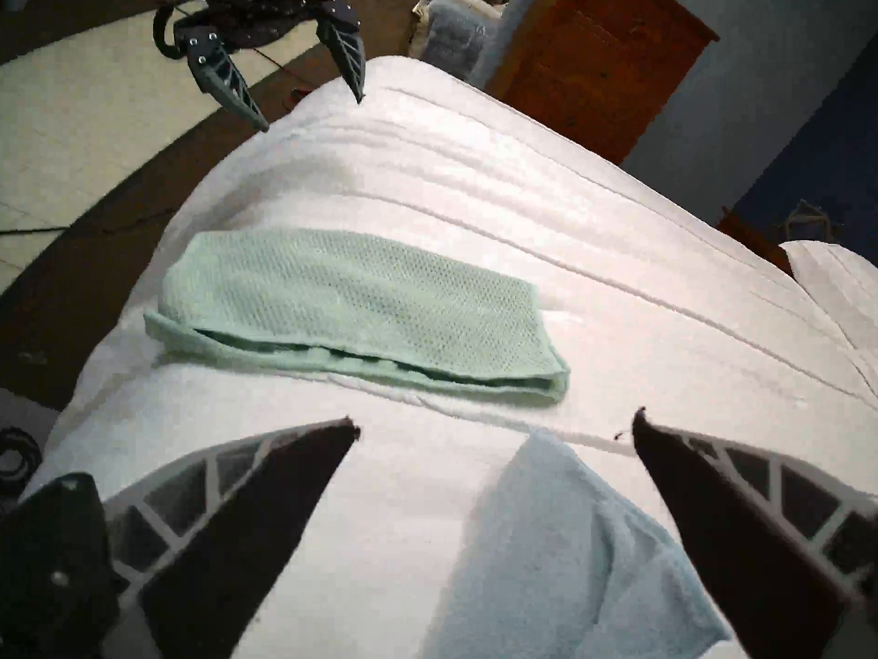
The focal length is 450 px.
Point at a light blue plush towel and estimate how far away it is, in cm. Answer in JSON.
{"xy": [577, 614], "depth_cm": 18.0}
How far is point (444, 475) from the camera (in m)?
0.230
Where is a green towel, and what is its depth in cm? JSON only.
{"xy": [302, 299], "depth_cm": 27.6}
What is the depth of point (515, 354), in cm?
32.9
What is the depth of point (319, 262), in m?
0.308
